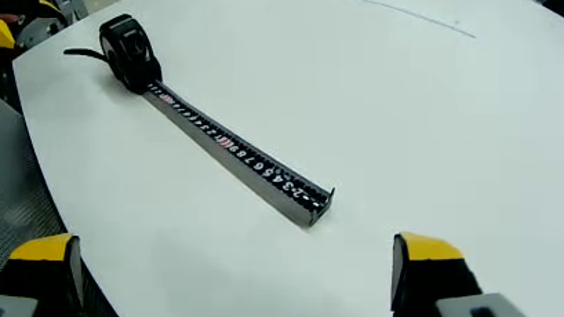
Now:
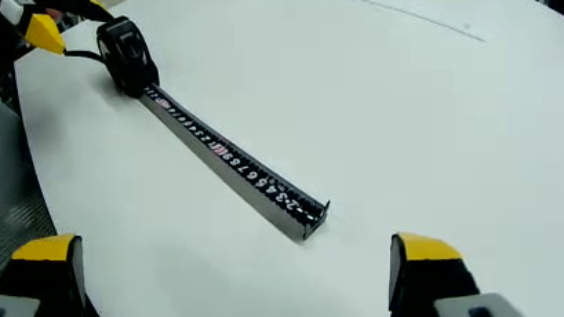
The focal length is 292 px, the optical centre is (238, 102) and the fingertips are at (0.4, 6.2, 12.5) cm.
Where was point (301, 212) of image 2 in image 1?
[307, 199]
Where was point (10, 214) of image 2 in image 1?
[14, 210]
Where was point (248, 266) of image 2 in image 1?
[250, 258]
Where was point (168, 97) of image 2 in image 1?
[172, 92]
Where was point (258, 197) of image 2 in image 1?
[265, 187]
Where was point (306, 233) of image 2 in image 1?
[312, 219]
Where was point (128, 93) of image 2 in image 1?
[132, 89]
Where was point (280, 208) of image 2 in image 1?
[287, 196]
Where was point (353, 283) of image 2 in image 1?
[355, 273]
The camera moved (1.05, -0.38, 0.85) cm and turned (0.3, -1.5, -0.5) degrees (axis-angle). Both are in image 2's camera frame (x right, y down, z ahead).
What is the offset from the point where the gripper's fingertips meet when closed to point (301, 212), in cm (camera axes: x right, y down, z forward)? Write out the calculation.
Match in image 1: (307, 199)
Lens distortion: small
With the camera's turn undone = (307, 199) rotated by (-0.3, 1.5, 0.5) degrees = (314, 202)
Parallax in x = 314 − 301 = 13 px
Pixels from centre = 314 − 238 = 76 px
Depth = (focal length × move right − pixels from centre × move ahead) / parallax = (292 × 1.05 − 76 × 0.85) / 13 = (306.6 − 64.6) / 13 = 242 / 13 = 18.6 cm
Right of the camera ≈ 4.3 cm
Down from the camera ≈ 7.5 cm
From the fingertips = (right, down, depth) − fingertips = (4.3, 7.5, 18.6) − (0.4, 6.2, 12.5) = (3.9, 1.3, 6.1) cm
Between the fingers? no
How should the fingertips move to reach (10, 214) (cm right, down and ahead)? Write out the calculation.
Match in image 1: (14, 210)
Lens distortion: too large to triangulate
Depth by eye ≈ 19.5 cm
Right of the camera ≈ -21.3 cm
Down from the camera ≈ 10.4 cm
From the fingertips = (right, down, depth) − fingertips = (-21.3, 10.4, 19.5) − (0.4, 6.2, 12.5) = (-21.7, 4.2, 7.0) cm
Between the fingers? no
